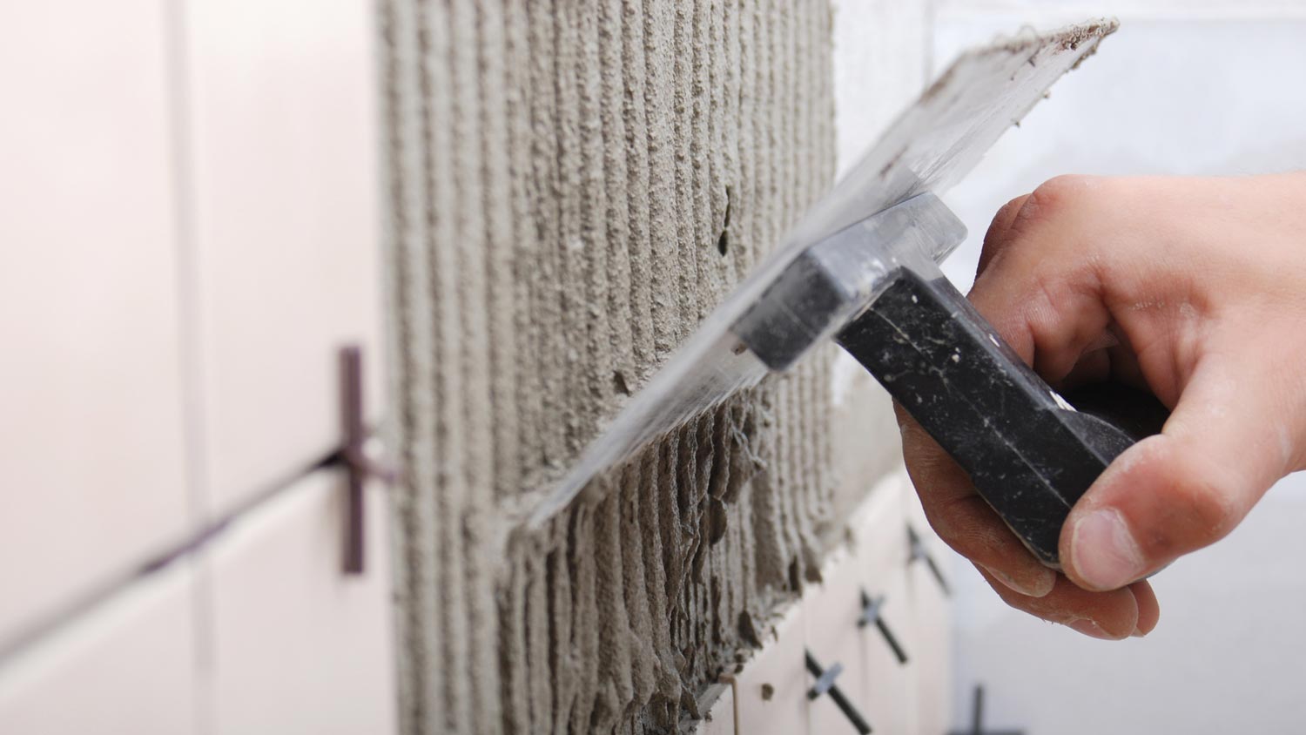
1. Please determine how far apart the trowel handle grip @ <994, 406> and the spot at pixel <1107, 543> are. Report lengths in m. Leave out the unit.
0.046
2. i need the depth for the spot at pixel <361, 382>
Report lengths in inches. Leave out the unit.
13.8
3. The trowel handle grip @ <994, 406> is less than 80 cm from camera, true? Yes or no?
Yes.
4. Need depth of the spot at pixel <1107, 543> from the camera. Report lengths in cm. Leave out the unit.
42.6
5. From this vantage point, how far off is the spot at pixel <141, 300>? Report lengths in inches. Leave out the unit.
11.9
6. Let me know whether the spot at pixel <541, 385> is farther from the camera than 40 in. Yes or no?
No.
